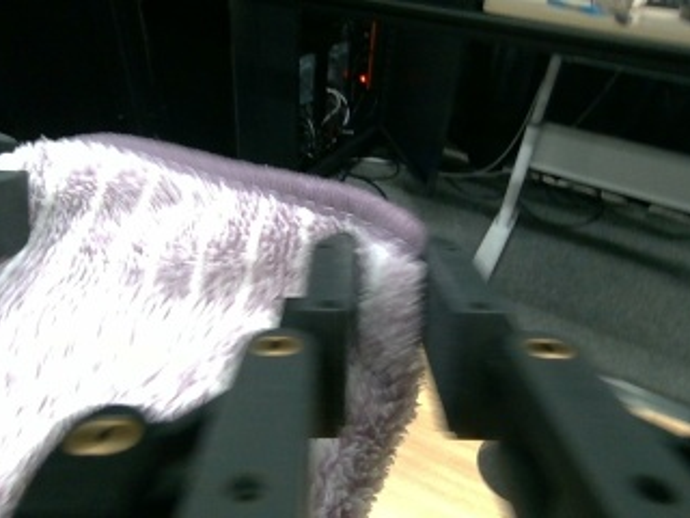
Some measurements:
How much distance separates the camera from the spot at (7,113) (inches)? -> 42.3 inches.
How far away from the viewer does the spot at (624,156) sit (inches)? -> 51.7 inches.
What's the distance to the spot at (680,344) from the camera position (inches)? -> 48.6 inches.
